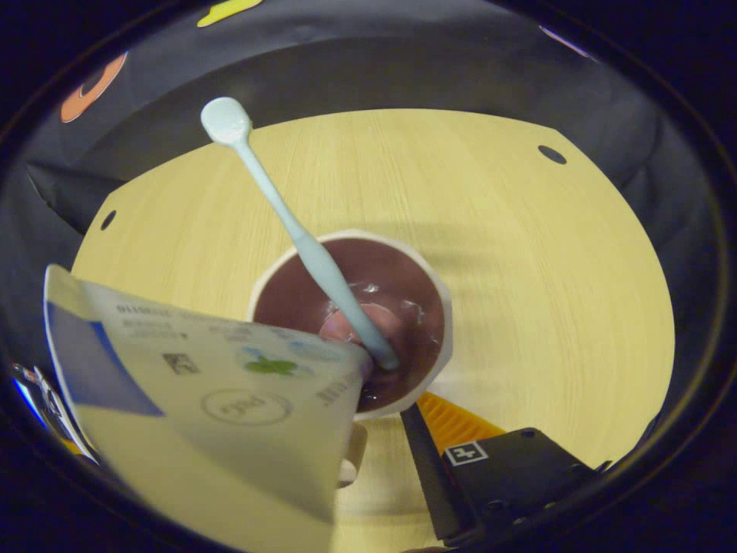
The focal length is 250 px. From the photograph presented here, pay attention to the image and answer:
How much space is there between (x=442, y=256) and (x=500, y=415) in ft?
0.516

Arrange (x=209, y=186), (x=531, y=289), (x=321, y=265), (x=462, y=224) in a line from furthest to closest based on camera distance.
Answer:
(x=209, y=186), (x=462, y=224), (x=531, y=289), (x=321, y=265)

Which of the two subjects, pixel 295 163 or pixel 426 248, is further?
pixel 295 163

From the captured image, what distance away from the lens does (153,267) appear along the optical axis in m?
0.210

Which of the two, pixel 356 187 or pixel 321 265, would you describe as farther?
pixel 356 187

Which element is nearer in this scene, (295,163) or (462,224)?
(462,224)

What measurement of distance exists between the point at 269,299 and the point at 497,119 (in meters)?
0.493

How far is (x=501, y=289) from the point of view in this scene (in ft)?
0.607

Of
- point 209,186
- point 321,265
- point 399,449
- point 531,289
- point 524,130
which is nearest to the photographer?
point 321,265

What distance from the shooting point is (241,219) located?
0.746ft

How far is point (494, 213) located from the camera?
0.217 meters

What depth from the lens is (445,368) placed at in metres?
0.162

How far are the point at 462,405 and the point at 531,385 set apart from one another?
64mm

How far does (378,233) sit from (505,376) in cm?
17.3

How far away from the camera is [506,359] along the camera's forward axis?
161mm

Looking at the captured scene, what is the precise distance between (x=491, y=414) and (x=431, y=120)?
0.424m

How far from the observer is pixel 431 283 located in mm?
93

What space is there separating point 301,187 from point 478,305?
0.217 m

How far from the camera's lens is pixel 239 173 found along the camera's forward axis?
263mm

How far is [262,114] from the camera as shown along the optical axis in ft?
1.004

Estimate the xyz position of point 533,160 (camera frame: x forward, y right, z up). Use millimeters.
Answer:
(258, 241, 191)

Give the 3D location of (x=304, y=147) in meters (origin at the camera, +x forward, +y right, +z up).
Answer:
(0.280, -0.083, 0.197)

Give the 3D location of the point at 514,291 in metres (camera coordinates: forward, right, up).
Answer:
(0.183, 0.125, -0.013)
